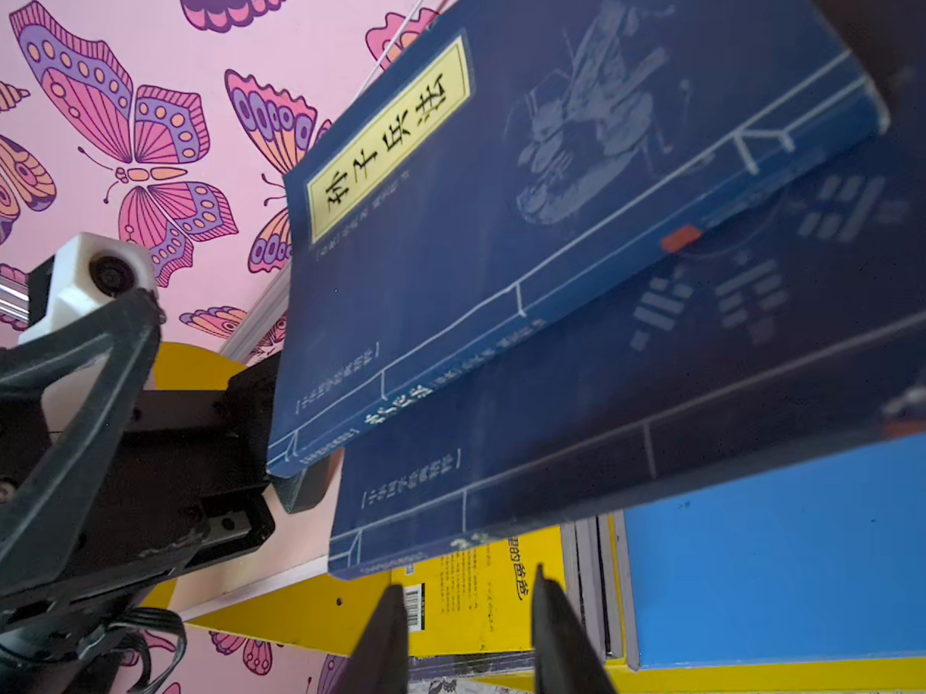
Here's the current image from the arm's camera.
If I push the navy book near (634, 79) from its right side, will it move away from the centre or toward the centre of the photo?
toward the centre
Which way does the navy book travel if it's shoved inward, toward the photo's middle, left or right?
left
